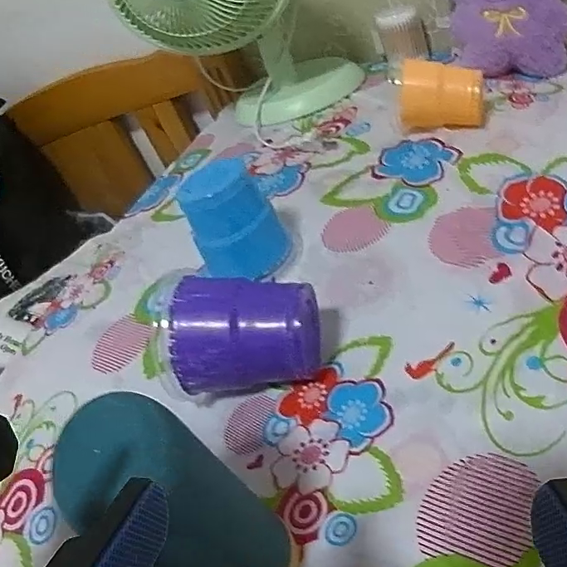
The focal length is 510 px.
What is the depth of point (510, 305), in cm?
28.7
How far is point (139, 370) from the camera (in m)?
0.345
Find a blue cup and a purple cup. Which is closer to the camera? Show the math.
Blue cup: at (238, 233), depth ≈ 33.4 cm
Purple cup: at (234, 334), depth ≈ 25.9 cm
Depths: 25.9 < 33.4
Closer: purple cup
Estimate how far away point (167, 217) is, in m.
0.488
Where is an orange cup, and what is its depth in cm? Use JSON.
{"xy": [442, 95], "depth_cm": 40.5}
